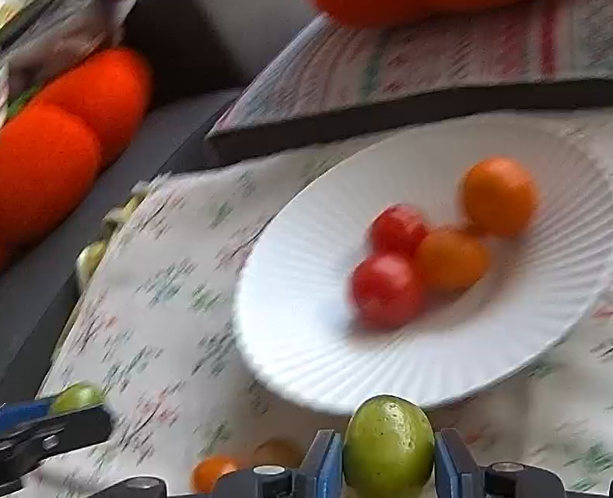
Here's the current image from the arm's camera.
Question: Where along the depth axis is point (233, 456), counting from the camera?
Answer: 30.0 cm.

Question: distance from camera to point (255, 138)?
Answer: 53.5 cm.

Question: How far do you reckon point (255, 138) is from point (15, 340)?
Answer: 29.7 cm.

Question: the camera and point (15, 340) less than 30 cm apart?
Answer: No.

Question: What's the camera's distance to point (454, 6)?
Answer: 41.5 cm.

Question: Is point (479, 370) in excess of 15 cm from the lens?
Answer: Yes.

